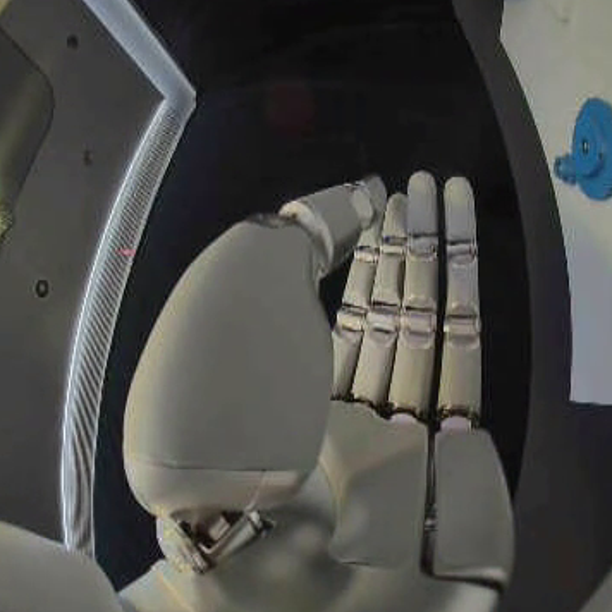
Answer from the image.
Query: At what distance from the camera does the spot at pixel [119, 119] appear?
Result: 90.6 cm
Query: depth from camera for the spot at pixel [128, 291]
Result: 118.4 cm
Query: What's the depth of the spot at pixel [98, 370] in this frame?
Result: 111.2 cm
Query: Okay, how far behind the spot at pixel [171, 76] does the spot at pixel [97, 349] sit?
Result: 18.5 cm
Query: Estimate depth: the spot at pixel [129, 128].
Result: 96.8 cm
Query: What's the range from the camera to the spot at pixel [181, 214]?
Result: 97.2 cm
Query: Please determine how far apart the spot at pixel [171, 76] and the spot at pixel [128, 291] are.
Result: 107.1 cm
